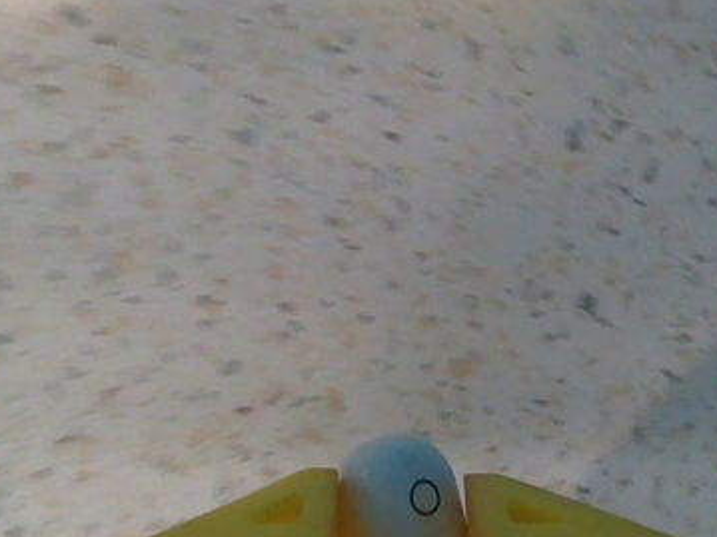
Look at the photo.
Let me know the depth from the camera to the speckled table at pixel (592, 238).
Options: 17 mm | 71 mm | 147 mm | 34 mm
147 mm
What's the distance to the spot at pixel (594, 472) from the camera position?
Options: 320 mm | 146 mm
146 mm
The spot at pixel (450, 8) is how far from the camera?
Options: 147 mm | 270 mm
147 mm
